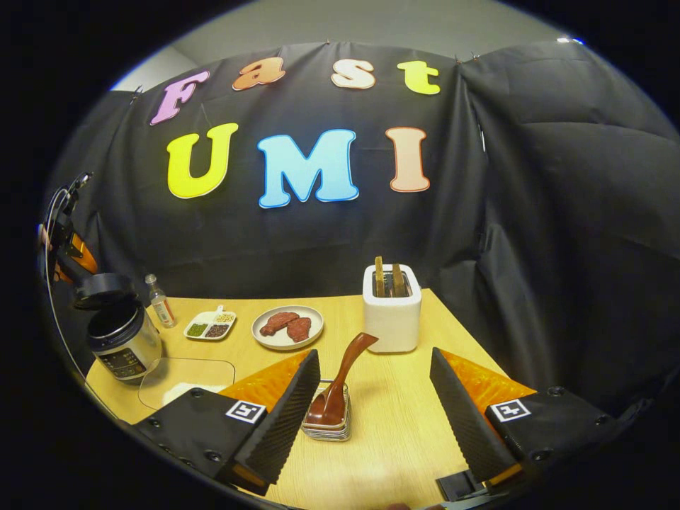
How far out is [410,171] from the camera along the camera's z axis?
0.787m

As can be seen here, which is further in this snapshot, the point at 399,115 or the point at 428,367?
the point at 399,115

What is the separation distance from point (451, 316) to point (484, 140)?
878 millimetres

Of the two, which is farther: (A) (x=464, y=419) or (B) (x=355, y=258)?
(B) (x=355, y=258)

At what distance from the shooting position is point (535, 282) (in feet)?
1.887

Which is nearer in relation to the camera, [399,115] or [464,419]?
[464,419]

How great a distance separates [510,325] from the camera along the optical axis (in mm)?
610

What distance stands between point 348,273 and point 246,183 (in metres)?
0.533

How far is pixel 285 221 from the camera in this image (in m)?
0.781

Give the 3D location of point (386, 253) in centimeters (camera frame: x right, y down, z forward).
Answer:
(17.2, -0.5, 83.5)

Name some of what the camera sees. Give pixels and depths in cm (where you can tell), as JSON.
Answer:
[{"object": "round steel rice cooker", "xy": [122, 340]}, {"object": "black cloth wall", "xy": [558, 212], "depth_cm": 45.7}, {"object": "dark red-brown wooden spoon", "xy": [352, 358], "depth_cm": 27.1}, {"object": "white toaster", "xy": [392, 315], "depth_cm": 40.9}, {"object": "pale wooden table", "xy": [402, 425], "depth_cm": 24.3}]

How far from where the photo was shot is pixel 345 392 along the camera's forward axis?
258mm

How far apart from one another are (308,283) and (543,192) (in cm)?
93.5

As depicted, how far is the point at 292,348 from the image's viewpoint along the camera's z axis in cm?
47.4

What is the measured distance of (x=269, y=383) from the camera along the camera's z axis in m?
0.094

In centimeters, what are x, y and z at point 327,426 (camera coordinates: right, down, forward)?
(-2.7, 23.6, 20.2)

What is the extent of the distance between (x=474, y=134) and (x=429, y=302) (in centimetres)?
86.1

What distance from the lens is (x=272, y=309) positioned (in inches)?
24.81
